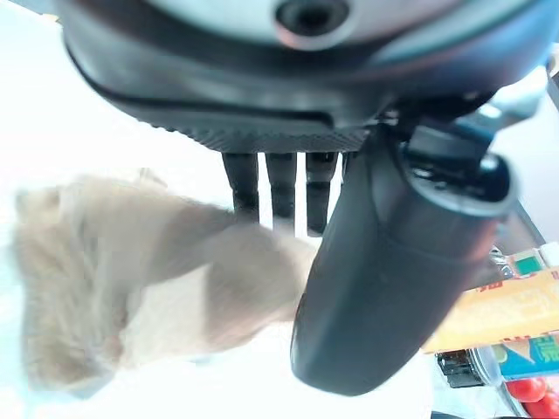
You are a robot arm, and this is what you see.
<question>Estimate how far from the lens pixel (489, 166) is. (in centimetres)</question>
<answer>5.2</answer>
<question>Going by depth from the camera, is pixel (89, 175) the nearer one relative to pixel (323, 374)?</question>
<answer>No.</answer>
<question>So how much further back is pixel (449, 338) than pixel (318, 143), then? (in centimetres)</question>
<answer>20.9</answer>
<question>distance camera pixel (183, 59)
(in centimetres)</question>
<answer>4.7</answer>
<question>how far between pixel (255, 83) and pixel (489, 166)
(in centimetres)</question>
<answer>4.8</answer>
